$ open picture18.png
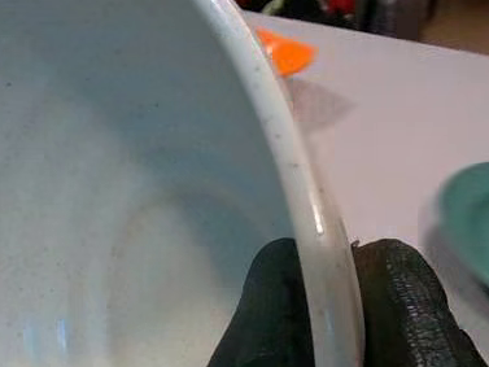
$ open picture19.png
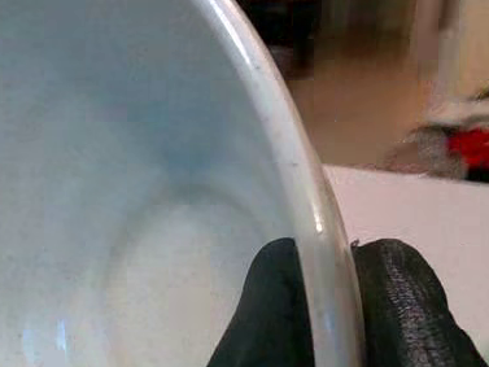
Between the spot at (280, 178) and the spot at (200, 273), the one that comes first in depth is the spot at (280, 178).
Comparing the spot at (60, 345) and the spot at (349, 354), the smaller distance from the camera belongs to the spot at (349, 354).
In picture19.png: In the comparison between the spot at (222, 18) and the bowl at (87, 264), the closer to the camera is the spot at (222, 18).
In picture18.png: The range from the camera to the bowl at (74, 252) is 14.8 cm.
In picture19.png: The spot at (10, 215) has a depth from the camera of 15.4 cm.
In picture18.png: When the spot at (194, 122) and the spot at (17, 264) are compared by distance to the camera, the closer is the spot at (194, 122).
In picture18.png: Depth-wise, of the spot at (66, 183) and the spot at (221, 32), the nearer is the spot at (221, 32).
